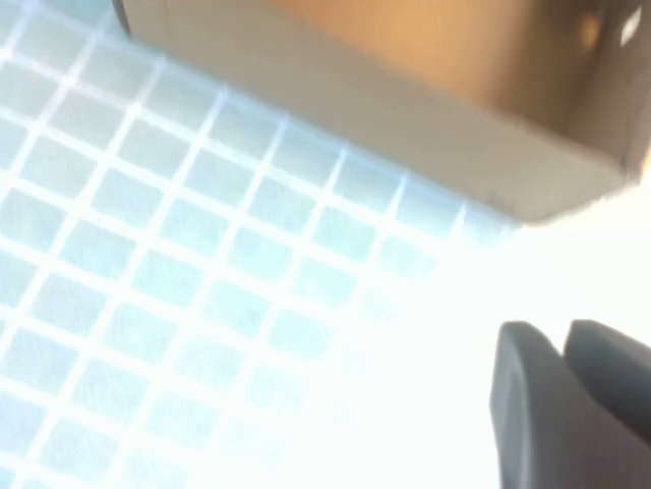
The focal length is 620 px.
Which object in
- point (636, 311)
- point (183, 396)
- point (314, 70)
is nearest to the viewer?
point (314, 70)

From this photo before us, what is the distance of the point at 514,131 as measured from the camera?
0.33 metres

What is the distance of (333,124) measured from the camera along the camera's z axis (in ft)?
1.40

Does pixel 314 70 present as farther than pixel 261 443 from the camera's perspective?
No

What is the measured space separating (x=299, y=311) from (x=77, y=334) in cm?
14.3

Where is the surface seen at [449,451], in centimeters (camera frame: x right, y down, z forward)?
(8.5, 13.0, 41.6)

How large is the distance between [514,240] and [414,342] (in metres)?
0.11

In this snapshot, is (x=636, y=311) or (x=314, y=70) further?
(x=636, y=311)

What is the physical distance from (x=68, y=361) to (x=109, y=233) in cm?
8.6

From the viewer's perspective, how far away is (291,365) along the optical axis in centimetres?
41.3

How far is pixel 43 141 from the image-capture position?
1.374 feet

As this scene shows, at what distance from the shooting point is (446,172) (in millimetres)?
424

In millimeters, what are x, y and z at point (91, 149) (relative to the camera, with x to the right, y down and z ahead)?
(-157, -74, 422)

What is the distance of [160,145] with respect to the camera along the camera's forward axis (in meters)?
0.43

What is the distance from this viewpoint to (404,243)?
17.37 inches

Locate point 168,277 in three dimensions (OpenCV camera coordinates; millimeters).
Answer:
(-103, 13, 412)

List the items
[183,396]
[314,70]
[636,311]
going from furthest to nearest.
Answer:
[636,311] > [183,396] > [314,70]

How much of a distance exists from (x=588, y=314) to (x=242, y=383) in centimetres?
25.3

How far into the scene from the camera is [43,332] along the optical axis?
39.4cm

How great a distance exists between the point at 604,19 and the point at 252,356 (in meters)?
0.37

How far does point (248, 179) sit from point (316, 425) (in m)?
0.17

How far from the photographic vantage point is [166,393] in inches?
15.66

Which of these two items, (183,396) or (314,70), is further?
(183,396)
